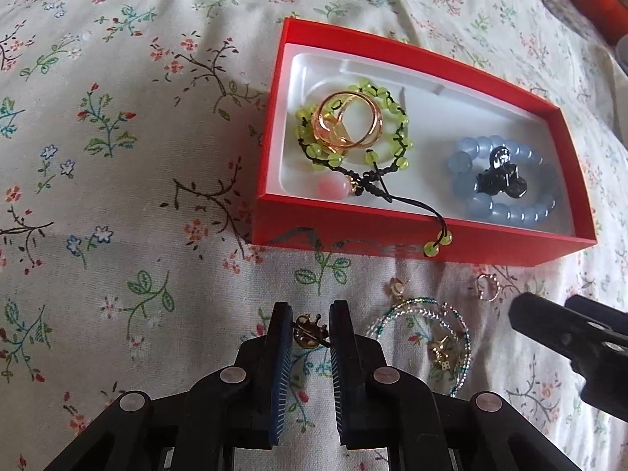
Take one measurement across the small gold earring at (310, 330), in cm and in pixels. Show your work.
True size ≈ 1.6 cm
Edge pixels: (309, 314), (312, 349)
Apparent size = √((312 - 309)² + (349 - 314)²) = 35 px
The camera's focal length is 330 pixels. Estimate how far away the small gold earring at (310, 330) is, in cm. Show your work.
Distance from the camera = focal length × true size / apparent size = 330 × 1.6 / 35 = 15.1 cm
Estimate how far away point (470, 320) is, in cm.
16.1
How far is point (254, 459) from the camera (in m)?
0.112
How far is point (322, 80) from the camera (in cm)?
14.5
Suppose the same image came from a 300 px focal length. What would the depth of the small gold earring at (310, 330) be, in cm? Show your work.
Distance from the camera = focal length × true size / apparent size = 300 × 1.6 / 35 = 13.7 cm
